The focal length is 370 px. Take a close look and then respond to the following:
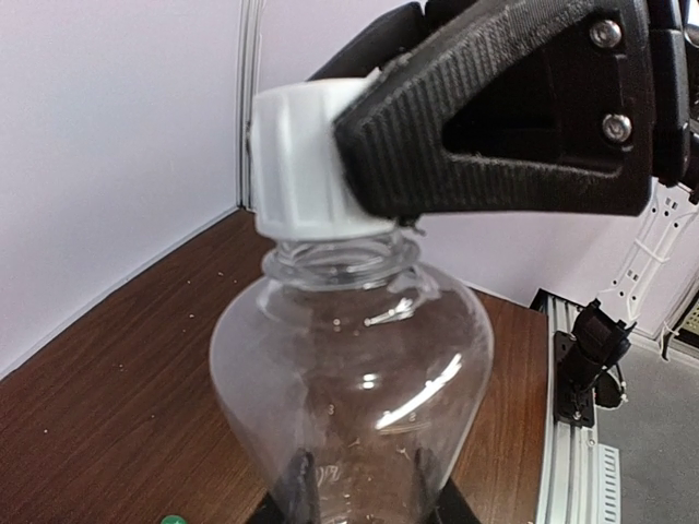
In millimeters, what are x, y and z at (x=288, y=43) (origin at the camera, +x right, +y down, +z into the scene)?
(-140, -462, 631)

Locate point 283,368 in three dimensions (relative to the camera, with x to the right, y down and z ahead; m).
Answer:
(-0.013, 0.017, 0.062)

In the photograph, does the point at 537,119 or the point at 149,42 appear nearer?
the point at 537,119

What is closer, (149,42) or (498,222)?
(149,42)

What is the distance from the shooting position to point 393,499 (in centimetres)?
6.0

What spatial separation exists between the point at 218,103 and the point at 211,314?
441 mm

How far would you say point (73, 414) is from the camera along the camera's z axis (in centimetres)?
34.6

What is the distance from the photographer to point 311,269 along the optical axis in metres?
0.063

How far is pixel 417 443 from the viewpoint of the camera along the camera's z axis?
0.063 metres

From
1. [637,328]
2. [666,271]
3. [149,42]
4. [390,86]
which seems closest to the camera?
[390,86]

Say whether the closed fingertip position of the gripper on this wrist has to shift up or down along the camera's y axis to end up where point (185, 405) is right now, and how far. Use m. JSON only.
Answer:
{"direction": "down", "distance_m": 0.110}

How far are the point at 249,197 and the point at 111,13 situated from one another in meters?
0.535

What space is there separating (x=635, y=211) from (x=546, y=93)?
0.113 feet

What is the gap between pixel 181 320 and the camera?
1.687 ft

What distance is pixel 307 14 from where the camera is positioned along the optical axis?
1.920 feet

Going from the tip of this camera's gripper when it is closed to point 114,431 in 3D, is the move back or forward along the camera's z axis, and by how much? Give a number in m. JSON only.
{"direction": "forward", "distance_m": 0.253}

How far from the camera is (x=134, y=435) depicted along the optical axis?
351mm

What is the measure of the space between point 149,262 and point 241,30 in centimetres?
50.9

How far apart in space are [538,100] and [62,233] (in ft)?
2.005

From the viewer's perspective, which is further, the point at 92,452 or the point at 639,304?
the point at 639,304

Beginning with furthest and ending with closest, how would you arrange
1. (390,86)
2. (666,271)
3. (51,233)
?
(666,271)
(51,233)
(390,86)

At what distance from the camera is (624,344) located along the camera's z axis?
405 millimetres

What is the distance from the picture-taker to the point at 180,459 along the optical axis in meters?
0.342

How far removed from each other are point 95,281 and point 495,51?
66.9 centimetres

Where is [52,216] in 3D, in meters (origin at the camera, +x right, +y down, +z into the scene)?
(-0.450, -0.083, 0.408)

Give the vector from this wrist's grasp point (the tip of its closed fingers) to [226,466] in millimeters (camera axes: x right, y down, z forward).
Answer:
(-146, 159, 255)

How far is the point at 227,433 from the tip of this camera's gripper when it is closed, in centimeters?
35.3
